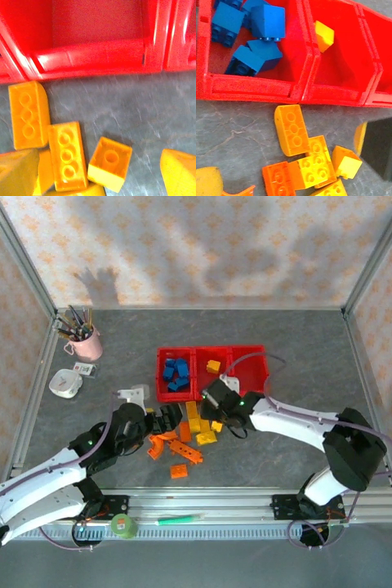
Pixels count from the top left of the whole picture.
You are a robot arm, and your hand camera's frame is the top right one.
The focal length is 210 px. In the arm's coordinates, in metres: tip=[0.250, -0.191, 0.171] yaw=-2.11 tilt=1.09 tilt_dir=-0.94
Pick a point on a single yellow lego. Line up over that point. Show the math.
Single yellow lego: pixel (324, 35)
Going straight down, the gripper lands at: (236, 195)
Offset right in the picture ≈ 0.095 m
Offset up in the picture ≈ 0.249 m
Picture right, in the arm's axes = (cos(yaw), sin(yaw)) = (cos(-2.11), sin(-2.11)) = (-0.513, -0.858)
Picture up, in the arm's axes = (-sin(yaw), cos(yaw)) = (0.858, -0.513)
Move = offset right · picture right + offset up · picture up = 0.095 · (-0.513, -0.858) + 0.249 · (0.858, -0.513) = (0.165, -0.209) m
New position = tip + move = (0.250, -0.191) + (0.165, -0.209) = (0.415, -0.400) m
Distance to move = √(0.165² + (-0.209)²) = 0.266 m
Lined up to begin with (within 0.02 m)? 0.266 ≥ 0.02, so no
